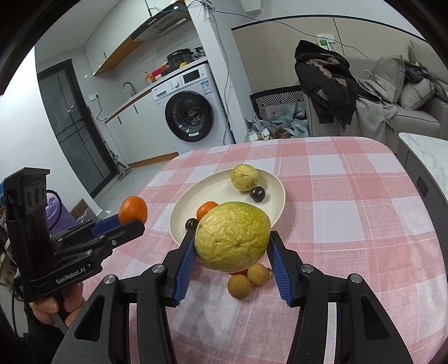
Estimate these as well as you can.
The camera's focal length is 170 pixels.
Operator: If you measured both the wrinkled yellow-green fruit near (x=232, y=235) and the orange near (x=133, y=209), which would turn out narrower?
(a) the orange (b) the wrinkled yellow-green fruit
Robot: (a)
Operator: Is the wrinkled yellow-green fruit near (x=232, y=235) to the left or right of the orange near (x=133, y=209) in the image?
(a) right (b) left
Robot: (a)
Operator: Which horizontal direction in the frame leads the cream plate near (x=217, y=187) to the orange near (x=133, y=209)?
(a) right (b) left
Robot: (b)
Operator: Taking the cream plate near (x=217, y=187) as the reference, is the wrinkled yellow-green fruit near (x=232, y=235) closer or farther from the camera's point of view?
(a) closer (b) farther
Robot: (a)
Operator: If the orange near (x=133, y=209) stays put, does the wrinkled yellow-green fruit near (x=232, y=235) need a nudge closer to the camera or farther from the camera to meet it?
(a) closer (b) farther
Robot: (b)
